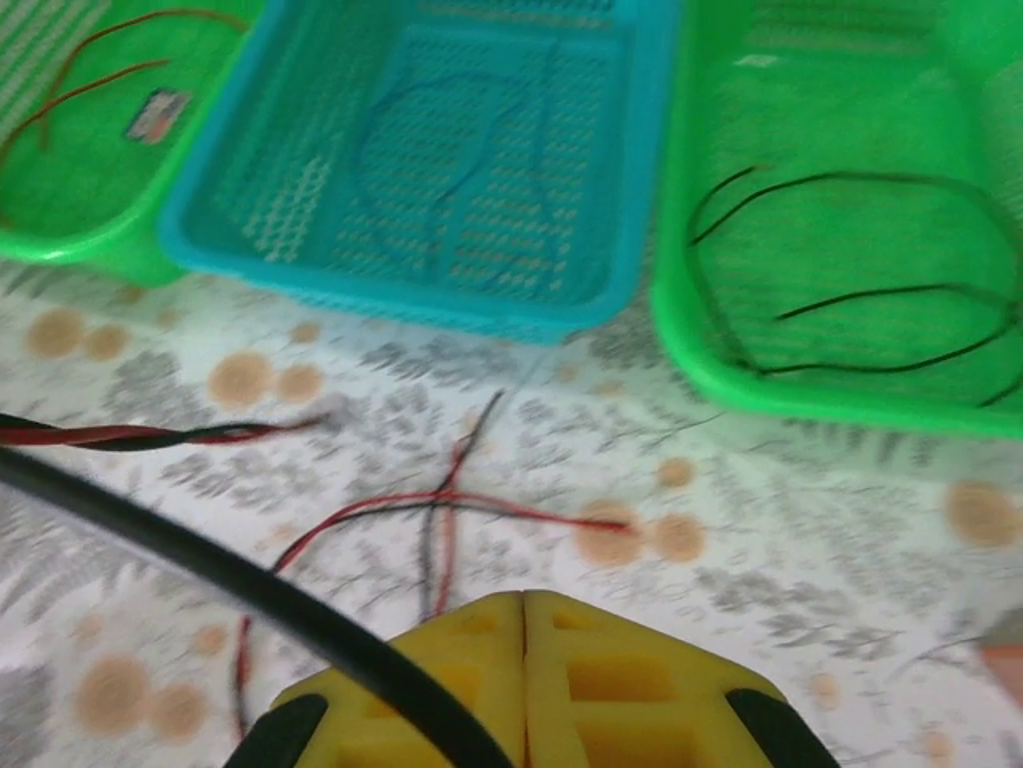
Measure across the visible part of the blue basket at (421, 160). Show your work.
True size ≈ 26.1 cm
Edges: (217, 107), (654, 179)
Size in the image = √((654 − 217)² + (179 − 107)²) = 443 px
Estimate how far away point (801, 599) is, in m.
0.35
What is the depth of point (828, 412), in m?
0.29
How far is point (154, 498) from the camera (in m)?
0.39
